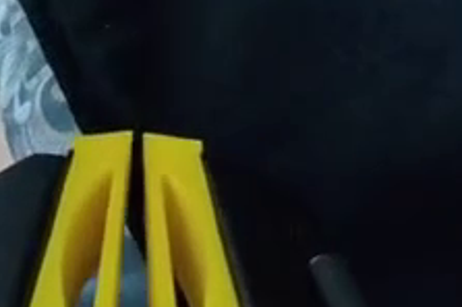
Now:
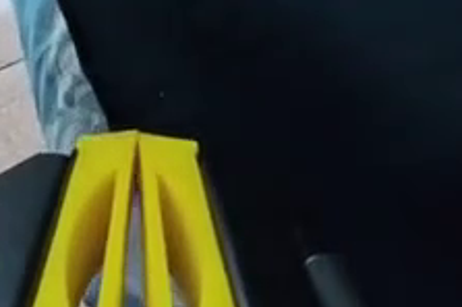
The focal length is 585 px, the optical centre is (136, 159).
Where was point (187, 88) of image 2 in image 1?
[135, 15]
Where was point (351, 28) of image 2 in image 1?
out of view
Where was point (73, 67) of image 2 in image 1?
out of view
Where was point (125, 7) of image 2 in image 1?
out of view
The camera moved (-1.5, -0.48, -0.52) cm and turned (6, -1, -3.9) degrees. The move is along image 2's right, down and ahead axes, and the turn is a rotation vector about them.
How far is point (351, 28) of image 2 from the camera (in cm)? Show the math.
Same point in image 1: out of view, so can't triangulate
Depth ~ 22.3 cm
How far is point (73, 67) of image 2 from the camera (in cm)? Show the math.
Same point in image 1: out of view, so can't triangulate
Depth ~ 26.1 cm
